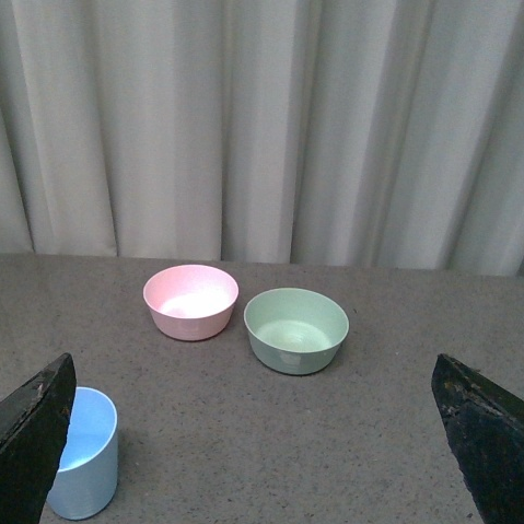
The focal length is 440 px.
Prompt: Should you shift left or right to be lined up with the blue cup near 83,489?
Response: Left.

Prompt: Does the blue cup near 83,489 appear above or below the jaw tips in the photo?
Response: Below.

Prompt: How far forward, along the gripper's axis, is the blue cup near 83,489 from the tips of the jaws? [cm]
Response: 11.9cm.

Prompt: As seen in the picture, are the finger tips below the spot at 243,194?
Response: Yes.

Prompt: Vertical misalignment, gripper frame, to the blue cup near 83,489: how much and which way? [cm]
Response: Down by 23.3cm.

